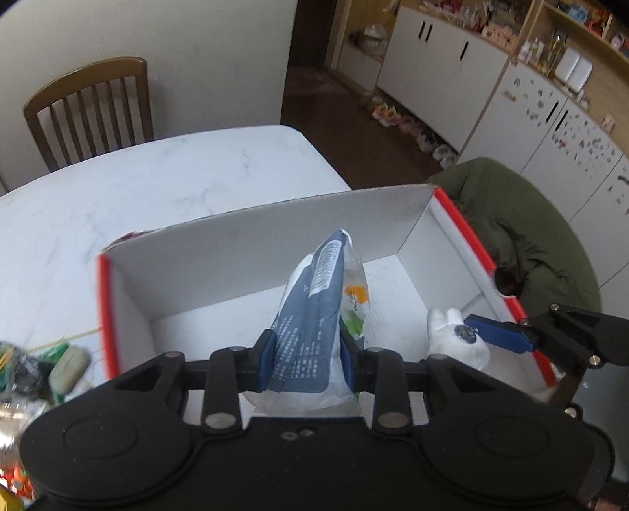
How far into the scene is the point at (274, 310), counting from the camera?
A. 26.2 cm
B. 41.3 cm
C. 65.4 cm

A

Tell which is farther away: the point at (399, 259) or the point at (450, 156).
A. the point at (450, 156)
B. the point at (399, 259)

A

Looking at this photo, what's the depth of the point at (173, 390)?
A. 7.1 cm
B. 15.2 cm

A

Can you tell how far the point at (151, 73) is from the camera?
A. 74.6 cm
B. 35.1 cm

A

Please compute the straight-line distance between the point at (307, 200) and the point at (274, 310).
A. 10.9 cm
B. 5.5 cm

A

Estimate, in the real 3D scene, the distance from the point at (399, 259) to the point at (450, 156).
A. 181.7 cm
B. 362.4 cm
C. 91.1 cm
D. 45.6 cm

A

